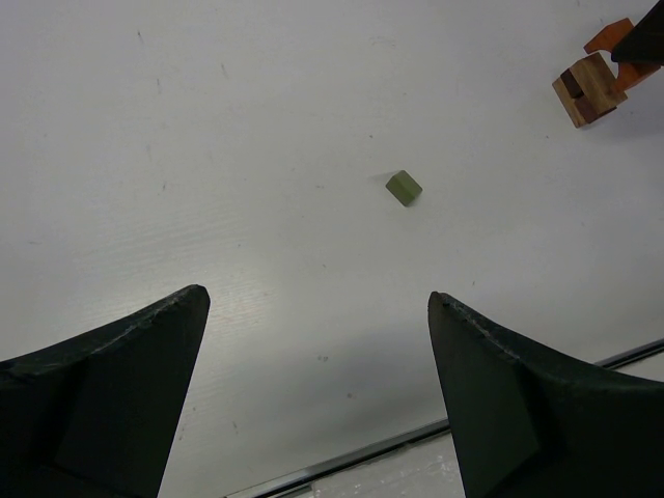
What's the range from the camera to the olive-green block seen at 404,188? Approx. 398 millimeters.
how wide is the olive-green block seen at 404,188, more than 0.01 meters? Yes.
